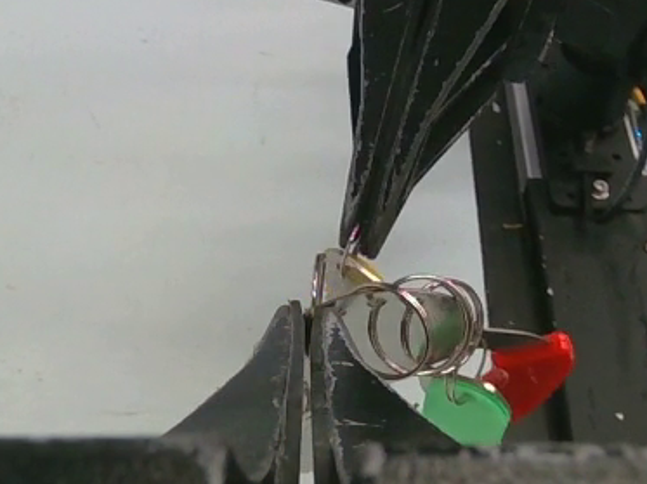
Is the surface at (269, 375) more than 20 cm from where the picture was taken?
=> No
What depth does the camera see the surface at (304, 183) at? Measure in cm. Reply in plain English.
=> In this image, the depth of the surface at (304, 183) is roughly 51.4 cm.
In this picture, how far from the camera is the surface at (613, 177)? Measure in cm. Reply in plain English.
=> The distance from the camera to the surface at (613, 177) is 50.0 cm.
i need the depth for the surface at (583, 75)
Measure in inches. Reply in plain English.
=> From the viewpoint of this photo, the surface at (583, 75) is 19.3 in away.
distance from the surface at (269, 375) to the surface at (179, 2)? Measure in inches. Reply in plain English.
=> In the real scene, the surface at (269, 375) and the surface at (179, 2) are separated by 23.9 in, point to point.
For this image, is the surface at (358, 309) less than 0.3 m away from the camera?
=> Yes
